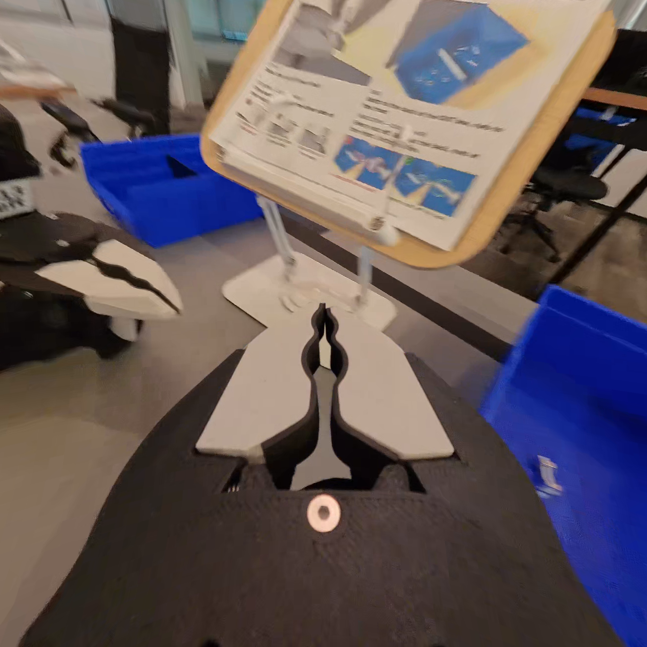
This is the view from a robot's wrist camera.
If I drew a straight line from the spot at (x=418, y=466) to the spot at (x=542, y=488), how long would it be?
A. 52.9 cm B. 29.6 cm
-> B
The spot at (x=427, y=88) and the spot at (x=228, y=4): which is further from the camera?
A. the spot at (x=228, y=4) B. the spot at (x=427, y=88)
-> A
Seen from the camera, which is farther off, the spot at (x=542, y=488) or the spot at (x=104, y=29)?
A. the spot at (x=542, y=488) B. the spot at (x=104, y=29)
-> B
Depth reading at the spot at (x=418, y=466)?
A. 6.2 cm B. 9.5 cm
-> A
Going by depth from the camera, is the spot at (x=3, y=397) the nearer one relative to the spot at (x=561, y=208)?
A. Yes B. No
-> A
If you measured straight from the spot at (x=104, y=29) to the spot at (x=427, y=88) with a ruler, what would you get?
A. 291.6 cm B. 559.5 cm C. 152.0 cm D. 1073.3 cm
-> B
